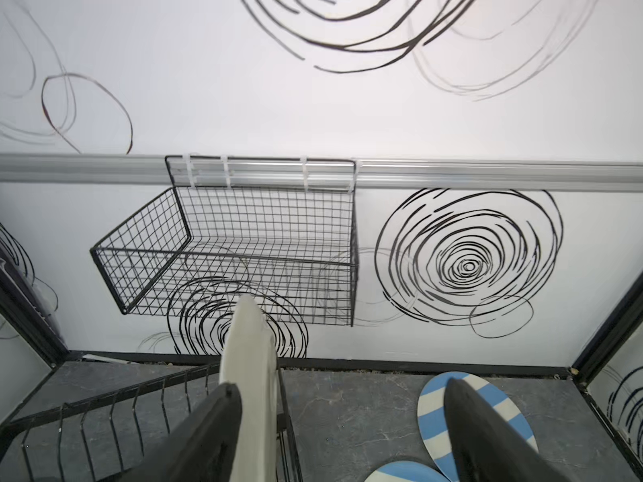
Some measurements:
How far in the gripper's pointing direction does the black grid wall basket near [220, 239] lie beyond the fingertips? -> 342 mm
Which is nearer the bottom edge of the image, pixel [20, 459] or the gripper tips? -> pixel [20, 459]
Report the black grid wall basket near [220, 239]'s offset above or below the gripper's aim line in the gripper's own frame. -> 113 mm down
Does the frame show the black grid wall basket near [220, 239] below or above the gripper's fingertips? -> above
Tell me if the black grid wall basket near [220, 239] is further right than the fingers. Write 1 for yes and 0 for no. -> 0
